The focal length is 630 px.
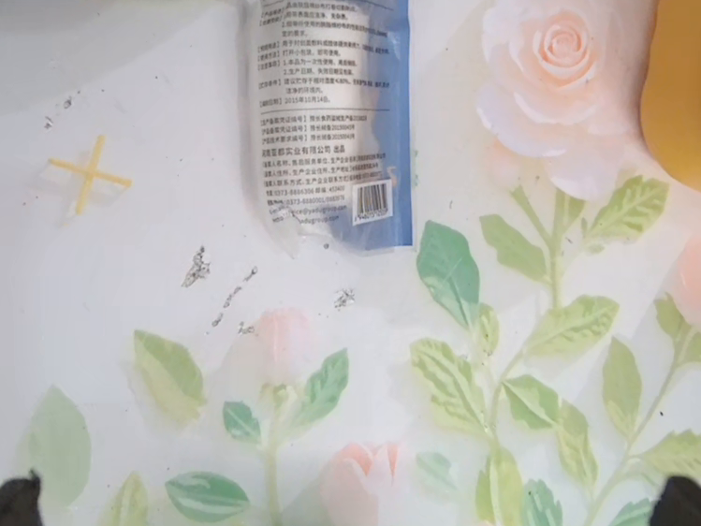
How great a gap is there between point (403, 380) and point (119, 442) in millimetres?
130

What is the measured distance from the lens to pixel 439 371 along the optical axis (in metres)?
0.324

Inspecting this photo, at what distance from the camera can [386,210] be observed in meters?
0.291

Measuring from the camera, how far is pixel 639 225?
0.351m

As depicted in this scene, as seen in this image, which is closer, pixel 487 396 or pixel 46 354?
pixel 46 354

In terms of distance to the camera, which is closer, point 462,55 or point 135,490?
point 135,490

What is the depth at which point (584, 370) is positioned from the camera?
1.145 ft

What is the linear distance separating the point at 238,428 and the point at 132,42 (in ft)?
0.547

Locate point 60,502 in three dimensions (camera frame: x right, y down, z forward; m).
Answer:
(-0.120, 0.090, 0.279)

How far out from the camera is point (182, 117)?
27.5 cm

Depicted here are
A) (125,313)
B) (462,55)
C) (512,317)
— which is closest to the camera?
(125,313)

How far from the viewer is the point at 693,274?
0.365 m

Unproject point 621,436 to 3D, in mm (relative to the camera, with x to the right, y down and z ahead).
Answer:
(148, 86, 360)

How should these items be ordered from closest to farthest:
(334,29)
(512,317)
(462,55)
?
(334,29), (462,55), (512,317)

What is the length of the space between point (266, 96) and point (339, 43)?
3.7 centimetres

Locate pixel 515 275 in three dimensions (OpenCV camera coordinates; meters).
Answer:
(0.085, 0.004, 0.331)

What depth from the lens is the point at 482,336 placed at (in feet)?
1.080

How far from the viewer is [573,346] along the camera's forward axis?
1.134ft

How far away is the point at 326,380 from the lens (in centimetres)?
30.7

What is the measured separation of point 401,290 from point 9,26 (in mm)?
204

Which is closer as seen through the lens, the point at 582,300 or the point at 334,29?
the point at 334,29

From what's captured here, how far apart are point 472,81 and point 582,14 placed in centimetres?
7.7

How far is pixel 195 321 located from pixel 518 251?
165mm
